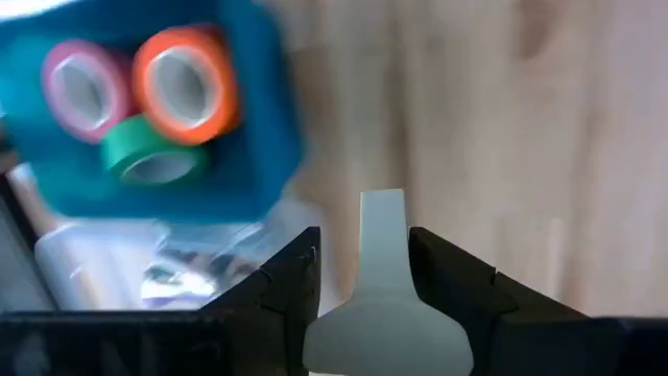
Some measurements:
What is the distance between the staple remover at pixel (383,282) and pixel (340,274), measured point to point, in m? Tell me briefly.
Just about 0.192 m.

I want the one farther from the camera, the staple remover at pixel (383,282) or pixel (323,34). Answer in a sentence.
Pixel (323,34) is farther.

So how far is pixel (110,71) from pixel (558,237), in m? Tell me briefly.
approx 0.291 m

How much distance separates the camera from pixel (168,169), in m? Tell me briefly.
Roughly 0.232 m.

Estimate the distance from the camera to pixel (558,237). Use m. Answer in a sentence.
The camera is 0.206 m from pixel (558,237).

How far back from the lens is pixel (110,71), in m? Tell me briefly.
Somewhere near 0.201 m.

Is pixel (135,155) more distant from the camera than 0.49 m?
nope

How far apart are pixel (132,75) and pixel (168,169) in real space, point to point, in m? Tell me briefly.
Around 0.063 m.

